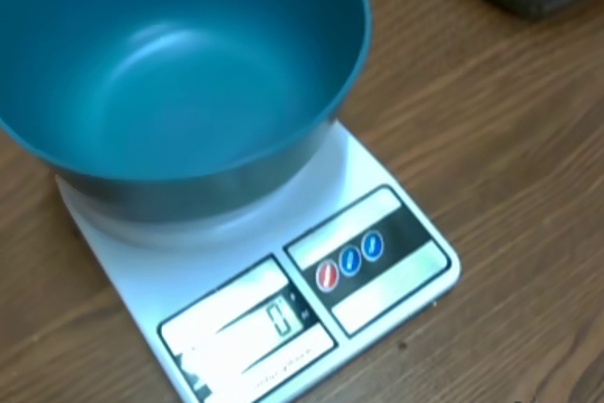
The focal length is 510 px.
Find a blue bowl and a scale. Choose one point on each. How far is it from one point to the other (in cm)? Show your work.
Blue bowl: at (165, 84), depth ≈ 28.1 cm
Scale: at (266, 287), depth ≈ 24.7 cm
Offset in the image plane ≈ 12.4 cm
Depth offset = 28.1 − 24.7 = 3.4 cm
Straight-line distance = √(offset in the image plane² + depth offset²) = √(12.4² + 3.4²) = 12.9 cm
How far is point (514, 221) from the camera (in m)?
0.281
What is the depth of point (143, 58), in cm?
28.5
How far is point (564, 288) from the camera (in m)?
0.263
